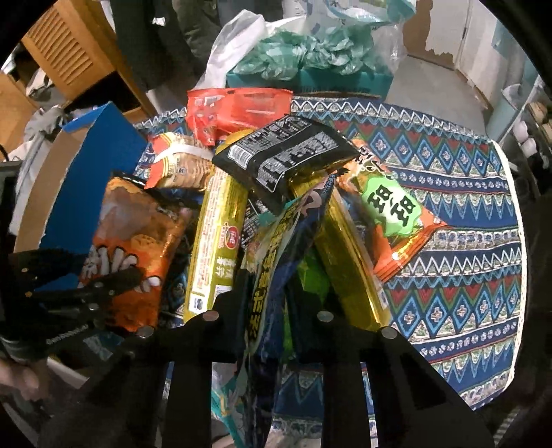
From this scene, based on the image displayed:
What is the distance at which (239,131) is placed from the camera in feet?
0.741

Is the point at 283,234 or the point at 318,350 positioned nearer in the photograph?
the point at 318,350

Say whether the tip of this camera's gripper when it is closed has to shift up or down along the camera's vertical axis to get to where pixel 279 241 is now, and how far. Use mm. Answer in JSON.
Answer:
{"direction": "up", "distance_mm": 28}

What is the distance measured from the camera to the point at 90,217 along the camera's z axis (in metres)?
0.220

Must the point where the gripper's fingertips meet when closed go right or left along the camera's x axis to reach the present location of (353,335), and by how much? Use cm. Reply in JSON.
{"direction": "right", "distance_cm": 3.0}

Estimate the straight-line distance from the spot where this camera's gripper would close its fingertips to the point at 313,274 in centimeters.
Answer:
5.1

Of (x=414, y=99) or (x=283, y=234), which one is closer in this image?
(x=283, y=234)

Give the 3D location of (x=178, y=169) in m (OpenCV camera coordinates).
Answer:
(-0.086, -0.052, 0.189)

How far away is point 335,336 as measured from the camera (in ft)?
0.212

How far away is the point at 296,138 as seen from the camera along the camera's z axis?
0.175 meters

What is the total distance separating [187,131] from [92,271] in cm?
23.5

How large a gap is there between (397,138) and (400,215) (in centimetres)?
14.6

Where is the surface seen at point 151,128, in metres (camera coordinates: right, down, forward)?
(-0.207, -0.169, 0.313)

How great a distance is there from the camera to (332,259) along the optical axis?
0.558 ft

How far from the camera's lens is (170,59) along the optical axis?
0.391m

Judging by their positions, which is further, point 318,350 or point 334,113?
point 334,113

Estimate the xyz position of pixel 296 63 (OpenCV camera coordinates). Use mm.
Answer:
(50, -269, 283)

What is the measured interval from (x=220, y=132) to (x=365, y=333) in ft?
0.864

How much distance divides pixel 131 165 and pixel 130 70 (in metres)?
0.571

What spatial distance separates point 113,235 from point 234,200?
0.116m

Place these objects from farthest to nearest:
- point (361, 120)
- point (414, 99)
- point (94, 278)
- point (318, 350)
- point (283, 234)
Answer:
point (414, 99) → point (361, 120) → point (94, 278) → point (283, 234) → point (318, 350)

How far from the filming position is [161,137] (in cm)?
20.3

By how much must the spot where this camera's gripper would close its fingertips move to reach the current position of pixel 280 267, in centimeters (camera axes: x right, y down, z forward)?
(0.4, -1.8, -4.3)

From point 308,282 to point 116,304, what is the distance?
16.3cm

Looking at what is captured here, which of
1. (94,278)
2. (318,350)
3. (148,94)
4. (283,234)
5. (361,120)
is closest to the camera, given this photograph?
(318,350)

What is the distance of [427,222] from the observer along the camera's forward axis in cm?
14.5

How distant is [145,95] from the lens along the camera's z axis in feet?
2.009
